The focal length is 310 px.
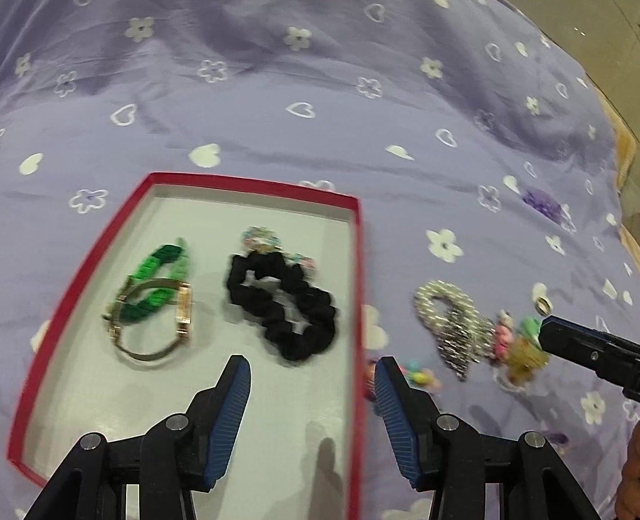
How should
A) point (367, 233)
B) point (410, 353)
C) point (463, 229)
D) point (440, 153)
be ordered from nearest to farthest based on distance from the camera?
1. point (410, 353)
2. point (367, 233)
3. point (463, 229)
4. point (440, 153)

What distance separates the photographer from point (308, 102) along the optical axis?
39.5 cm

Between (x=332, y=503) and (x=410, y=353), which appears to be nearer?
(x=332, y=503)

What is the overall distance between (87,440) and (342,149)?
1.210 ft

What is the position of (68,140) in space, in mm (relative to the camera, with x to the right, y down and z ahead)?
(-321, -164, 277)

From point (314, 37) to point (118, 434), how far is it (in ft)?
1.753

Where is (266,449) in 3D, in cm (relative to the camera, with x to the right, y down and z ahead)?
(-3.1, 11.0, 15.5)

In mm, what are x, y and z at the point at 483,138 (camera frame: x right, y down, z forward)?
(308, -235, 493)

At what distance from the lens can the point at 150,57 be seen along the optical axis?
320 mm

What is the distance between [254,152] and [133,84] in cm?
21.8

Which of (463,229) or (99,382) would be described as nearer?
(99,382)

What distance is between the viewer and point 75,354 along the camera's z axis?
0.160m

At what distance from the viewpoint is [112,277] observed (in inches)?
8.28

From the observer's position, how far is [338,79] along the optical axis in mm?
426

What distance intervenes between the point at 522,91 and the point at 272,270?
0.626 m

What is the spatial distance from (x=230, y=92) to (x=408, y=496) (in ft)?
1.553

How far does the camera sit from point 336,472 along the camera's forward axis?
0.493 ft

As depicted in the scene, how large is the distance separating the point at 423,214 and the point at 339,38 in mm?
329

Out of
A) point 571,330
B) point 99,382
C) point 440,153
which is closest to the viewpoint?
point 571,330

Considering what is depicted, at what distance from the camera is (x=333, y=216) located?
298 millimetres

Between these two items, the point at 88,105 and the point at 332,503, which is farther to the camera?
the point at 88,105

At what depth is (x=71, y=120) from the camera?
0.288 m

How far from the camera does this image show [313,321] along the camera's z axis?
206mm
